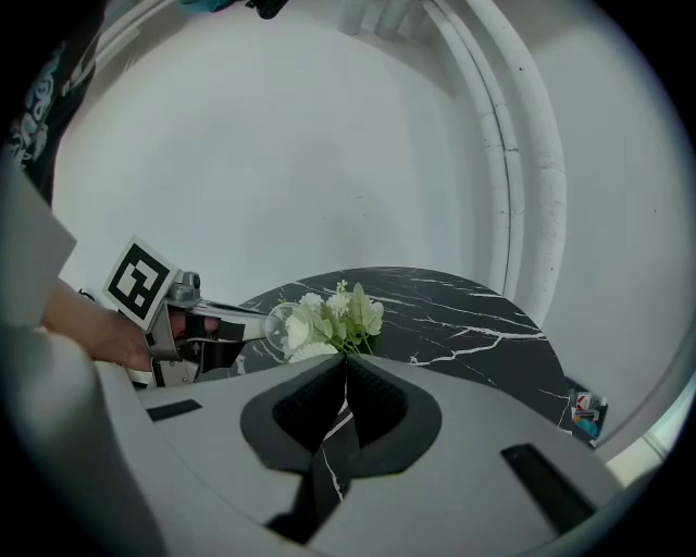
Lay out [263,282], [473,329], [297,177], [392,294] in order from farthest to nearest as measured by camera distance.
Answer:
[263,282] → [297,177] → [392,294] → [473,329]

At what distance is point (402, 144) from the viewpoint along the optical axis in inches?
22.36

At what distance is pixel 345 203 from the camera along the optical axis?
0.621 m

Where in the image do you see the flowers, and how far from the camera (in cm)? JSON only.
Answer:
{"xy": [339, 314], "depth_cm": 25.4}

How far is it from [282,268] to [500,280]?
2.789 ft

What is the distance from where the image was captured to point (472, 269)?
0.771 metres

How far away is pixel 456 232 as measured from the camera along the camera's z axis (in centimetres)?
70.4

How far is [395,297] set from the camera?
388mm

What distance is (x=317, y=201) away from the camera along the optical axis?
0.605 m

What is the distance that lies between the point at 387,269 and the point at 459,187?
0.556m

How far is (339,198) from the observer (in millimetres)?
612

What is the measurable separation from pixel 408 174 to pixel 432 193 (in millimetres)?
138

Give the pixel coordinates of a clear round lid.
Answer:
(282, 323)

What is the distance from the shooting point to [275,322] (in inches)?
7.29

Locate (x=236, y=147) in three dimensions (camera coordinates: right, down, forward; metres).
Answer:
(-0.453, -0.525, 0.488)

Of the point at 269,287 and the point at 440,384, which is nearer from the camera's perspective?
the point at 440,384

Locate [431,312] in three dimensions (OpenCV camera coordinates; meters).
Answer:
(0.164, 0.072, 0.300)

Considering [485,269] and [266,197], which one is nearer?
[266,197]

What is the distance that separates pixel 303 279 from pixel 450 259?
27.87 inches
